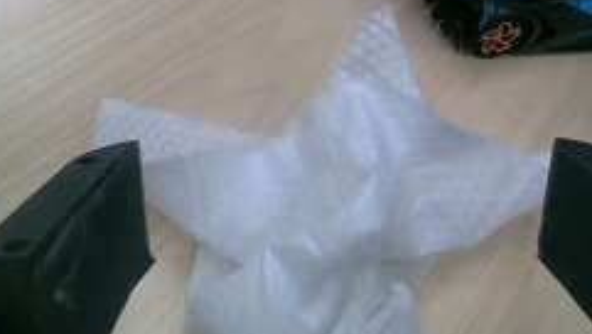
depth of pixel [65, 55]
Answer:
Approximately 18.7 cm
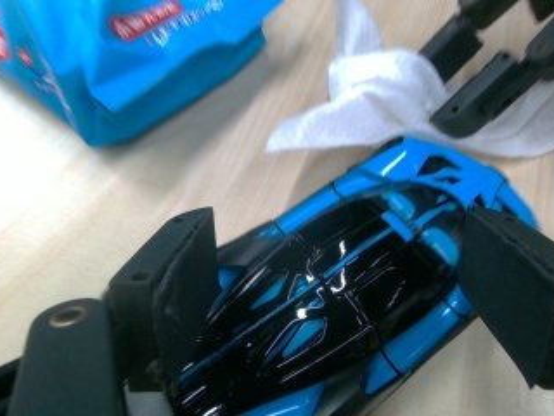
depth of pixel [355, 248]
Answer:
Approximately 10.9 cm
